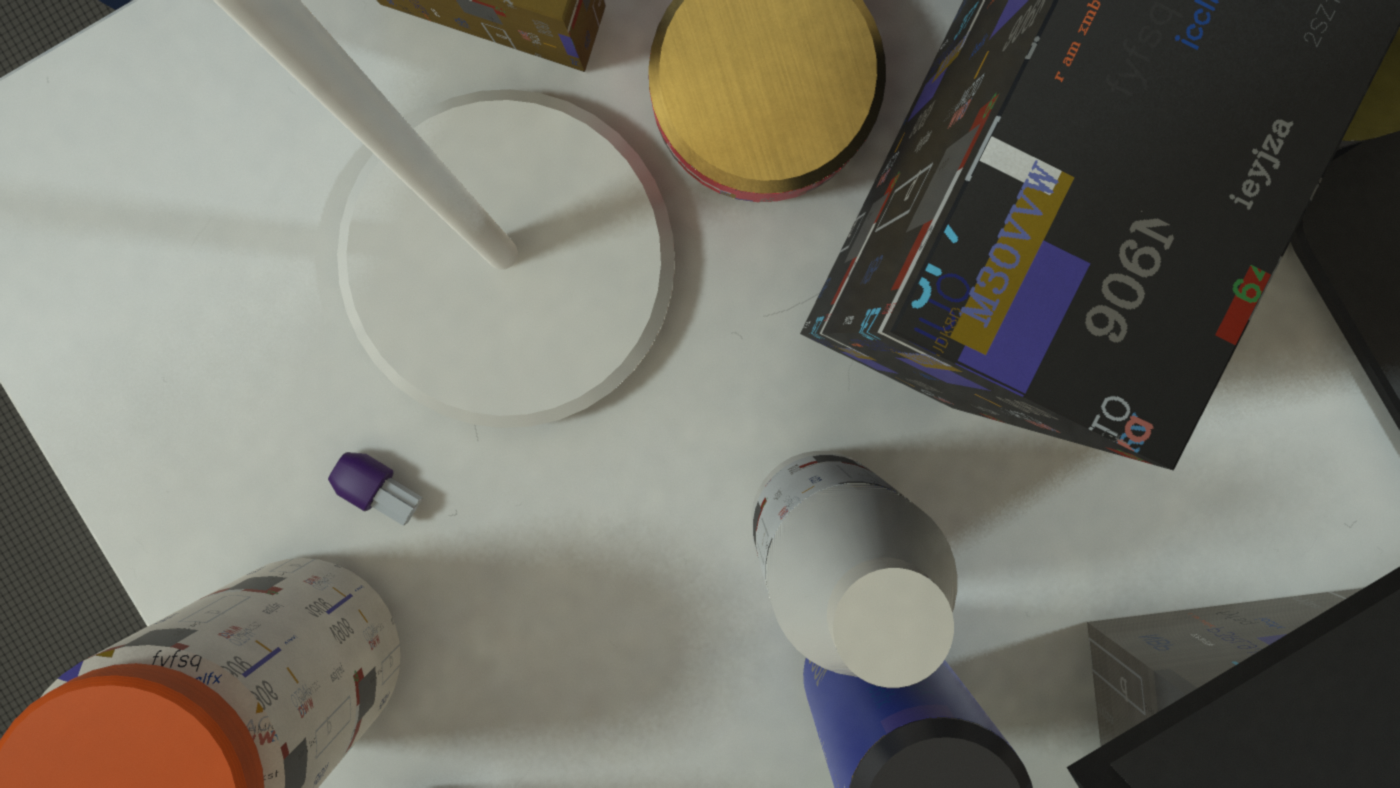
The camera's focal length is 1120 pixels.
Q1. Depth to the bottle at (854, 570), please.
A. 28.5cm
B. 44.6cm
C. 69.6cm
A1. A

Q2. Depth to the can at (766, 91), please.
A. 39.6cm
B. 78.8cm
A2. A

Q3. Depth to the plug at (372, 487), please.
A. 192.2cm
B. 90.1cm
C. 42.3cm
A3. C

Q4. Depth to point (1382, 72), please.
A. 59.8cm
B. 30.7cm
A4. B

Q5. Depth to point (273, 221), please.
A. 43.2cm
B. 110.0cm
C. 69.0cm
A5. A

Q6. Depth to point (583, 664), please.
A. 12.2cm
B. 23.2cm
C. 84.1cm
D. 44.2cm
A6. D

